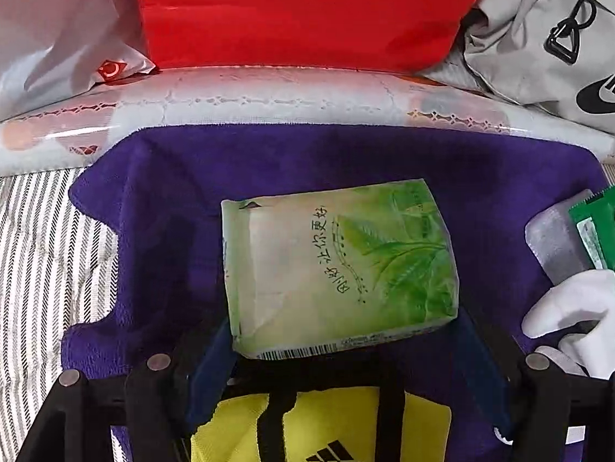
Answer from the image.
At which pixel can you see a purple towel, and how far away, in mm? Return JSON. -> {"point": [178, 210], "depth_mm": 143}
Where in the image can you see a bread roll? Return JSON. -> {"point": null}
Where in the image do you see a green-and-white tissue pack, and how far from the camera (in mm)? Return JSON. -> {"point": [342, 265], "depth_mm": 102}
